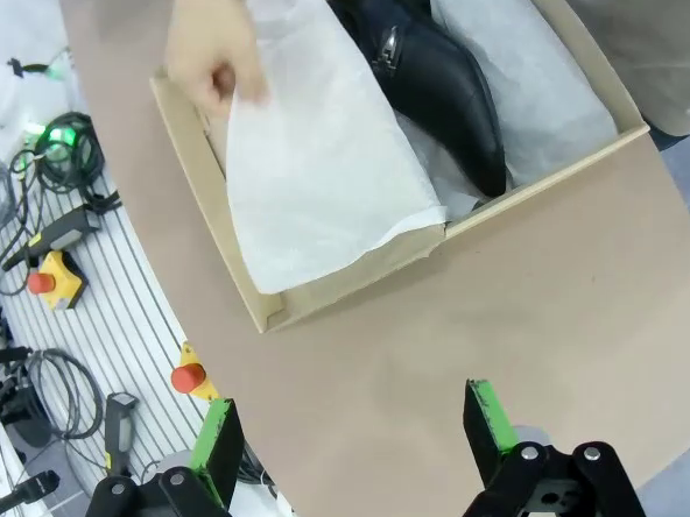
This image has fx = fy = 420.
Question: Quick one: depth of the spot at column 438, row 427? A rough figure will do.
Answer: Around 43 centimetres

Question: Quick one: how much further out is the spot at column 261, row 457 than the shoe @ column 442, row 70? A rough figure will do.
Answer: Around 13 centimetres

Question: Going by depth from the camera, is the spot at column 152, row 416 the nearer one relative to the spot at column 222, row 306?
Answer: No

